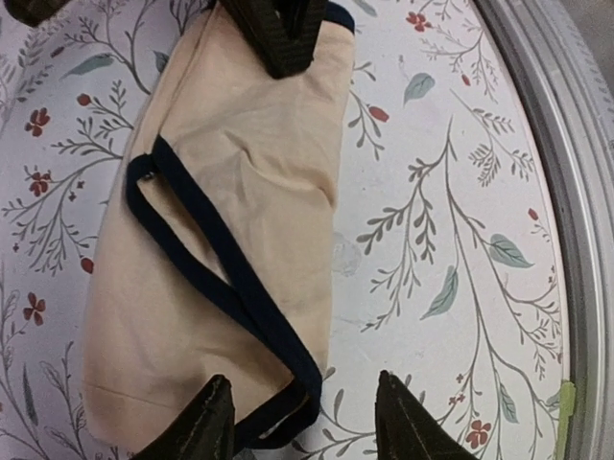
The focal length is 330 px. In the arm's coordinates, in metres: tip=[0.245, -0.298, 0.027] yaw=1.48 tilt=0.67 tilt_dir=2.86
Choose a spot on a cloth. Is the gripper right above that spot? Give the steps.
Cloth: pixel (254, 138)
Spot straight below the gripper: (303, 387)
Gap right in the picture ≈ -0.018 m
Gap up in the picture ≈ 0.086 m
Picture right, in the arm's axes = (cos(yaw), sin(yaw)) = (cos(1.48), sin(1.48)) = (0.091, 0.996)
Picture up, in the arm's axes = (-sin(yaw), cos(yaw)) = (-0.996, 0.091)
Move = gap right × picture right + gap up × picture up = -0.018 × (0.091, 0.996) + 0.086 × (-0.996, 0.091) = (-0.087, -0.010) m
New position = tip + move = (0.245, -0.298) + (-0.087, -0.010) = (0.158, -0.308) m
Length of the move = √((-0.087)² + (-0.010)²) = 0.088 m
Lined up (within 0.02 m)? 0.088 ≥ 0.02, so no
